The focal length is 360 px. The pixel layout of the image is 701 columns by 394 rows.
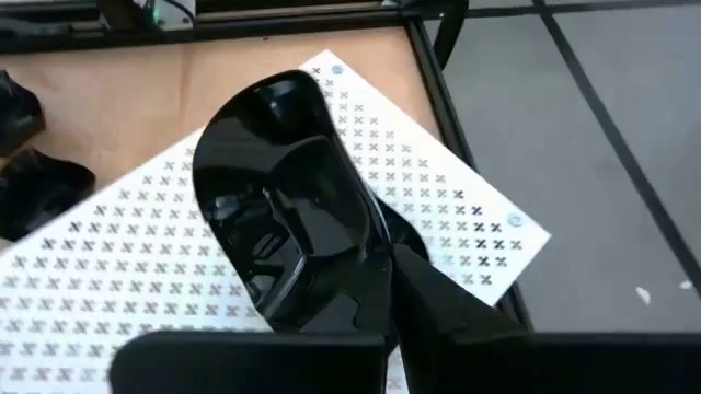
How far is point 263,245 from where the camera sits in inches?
6.04

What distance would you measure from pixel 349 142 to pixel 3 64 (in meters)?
0.489

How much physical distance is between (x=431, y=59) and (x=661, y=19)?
219.2cm

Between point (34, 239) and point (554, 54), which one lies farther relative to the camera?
point (554, 54)

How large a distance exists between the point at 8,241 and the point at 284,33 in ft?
1.248

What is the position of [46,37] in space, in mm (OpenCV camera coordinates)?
(-377, -197, 430)

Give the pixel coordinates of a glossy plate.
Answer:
(285, 208)

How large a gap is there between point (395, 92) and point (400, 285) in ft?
1.299

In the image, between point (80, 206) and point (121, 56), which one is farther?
point (121, 56)

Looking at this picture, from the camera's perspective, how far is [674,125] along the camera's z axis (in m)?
1.528

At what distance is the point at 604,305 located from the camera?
1.161 m

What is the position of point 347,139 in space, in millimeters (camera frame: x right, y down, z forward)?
(-3, -40, 244)

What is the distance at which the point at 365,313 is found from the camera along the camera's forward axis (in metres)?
0.064

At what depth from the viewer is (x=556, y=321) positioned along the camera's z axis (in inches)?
44.51

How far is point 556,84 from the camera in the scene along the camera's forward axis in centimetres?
159.4

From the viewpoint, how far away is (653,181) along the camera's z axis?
4.572 feet

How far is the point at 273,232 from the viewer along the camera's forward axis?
15.3 cm

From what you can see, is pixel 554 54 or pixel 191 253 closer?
pixel 191 253
